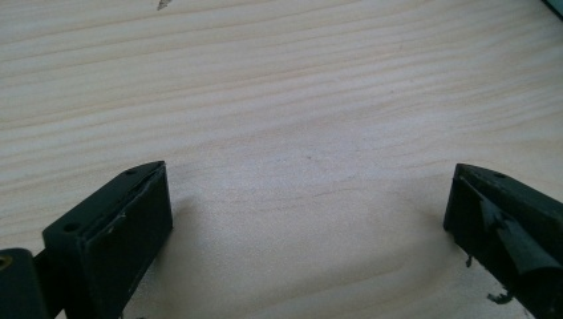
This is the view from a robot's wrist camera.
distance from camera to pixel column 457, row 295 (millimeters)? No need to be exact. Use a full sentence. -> The camera is separated from pixel column 457, row 295 by 117 millimetres.
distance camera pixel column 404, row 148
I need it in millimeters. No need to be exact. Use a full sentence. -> In camera coordinates, pixel column 404, row 148 has a depth of 140 millimetres.
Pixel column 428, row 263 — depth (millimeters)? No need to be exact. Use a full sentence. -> Seen from the camera, pixel column 428, row 263 lies at a depth of 121 millimetres.
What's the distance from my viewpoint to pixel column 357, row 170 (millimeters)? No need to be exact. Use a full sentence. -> The distance between the lens and pixel column 357, row 170 is 136 millimetres.
